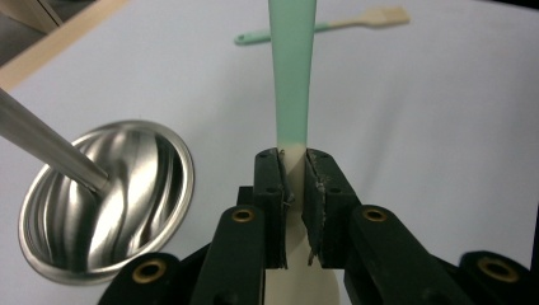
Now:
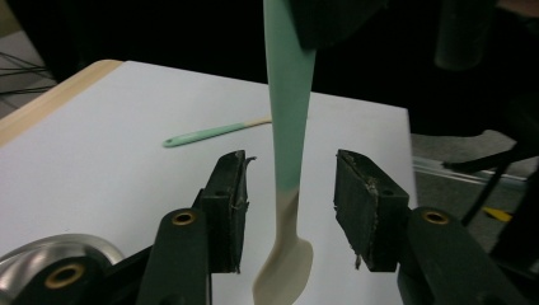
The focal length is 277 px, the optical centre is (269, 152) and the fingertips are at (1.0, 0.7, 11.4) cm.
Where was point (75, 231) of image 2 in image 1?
[147, 118]
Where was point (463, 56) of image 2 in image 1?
out of view
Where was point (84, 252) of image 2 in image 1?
[155, 140]
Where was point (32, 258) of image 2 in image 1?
[114, 137]
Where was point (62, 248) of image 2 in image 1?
[137, 132]
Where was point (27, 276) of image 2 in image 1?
[110, 151]
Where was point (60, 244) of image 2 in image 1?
[135, 129]
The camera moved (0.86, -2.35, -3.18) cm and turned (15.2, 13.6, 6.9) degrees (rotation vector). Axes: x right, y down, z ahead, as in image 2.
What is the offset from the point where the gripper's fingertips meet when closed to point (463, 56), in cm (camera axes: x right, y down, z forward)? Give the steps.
Same point in image 1: out of view, so can't triangulate
Estimated depth ≈ 15.2 cm
Right of the camera ≈ 10.8 cm
Down from the camera ≈ -5.3 cm
Offset = (right, down, depth) − fingertips = (10.8, -5.3, 15.2) − (1.0, 0.7, 11.4) = (9.8, -6.0, 3.8) cm
Is that point where the fingertips would close? no
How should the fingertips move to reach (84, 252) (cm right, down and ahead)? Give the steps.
Same point in image 1: (155, 140)
Lens distortion: small, but there's too little parallax to triangulate reliably
Estimated depth ≈ 24.7 cm
Right of the camera ≈ -16.7 cm
Down from the camera ≈ 9.0 cm
Offset = (right, down, depth) − fingertips = (-16.7, 9.0, 24.7) − (1.0, 0.7, 11.4) = (-17.7, 8.3, 13.3) cm
Is that point where the fingertips would close? no
